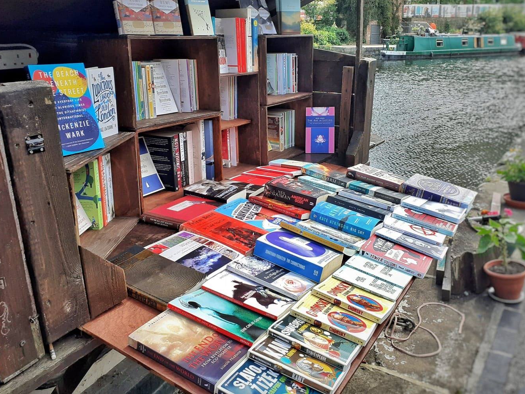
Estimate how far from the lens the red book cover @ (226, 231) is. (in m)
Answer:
The depth is 1.52 metres.
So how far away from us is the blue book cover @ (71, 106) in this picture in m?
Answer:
Its depth is about 1.44 metres.
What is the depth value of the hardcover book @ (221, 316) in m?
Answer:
Maybe 1.20 metres.
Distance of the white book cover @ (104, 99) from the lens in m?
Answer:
Looks like 1.54 metres.
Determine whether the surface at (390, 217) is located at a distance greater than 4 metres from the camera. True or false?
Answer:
False.
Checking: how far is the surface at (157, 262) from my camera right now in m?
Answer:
1.38 metres, roughly.
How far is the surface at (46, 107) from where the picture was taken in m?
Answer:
Roughly 1.08 metres from the viewpoint.
